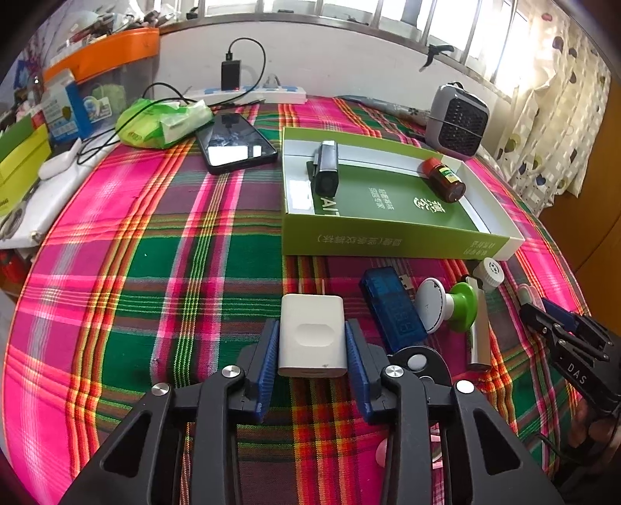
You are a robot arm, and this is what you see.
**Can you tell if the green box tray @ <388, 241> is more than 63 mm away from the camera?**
yes

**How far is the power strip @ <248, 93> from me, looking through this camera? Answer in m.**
The depth is 0.356 m.

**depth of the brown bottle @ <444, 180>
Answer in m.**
The depth is 0.221 m.

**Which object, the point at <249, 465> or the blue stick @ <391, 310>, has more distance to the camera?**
The blue stick @ <391, 310> is further away.

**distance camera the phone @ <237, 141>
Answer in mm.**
It's about 235 mm away.

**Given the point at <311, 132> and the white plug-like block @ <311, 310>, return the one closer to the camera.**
the white plug-like block @ <311, 310>

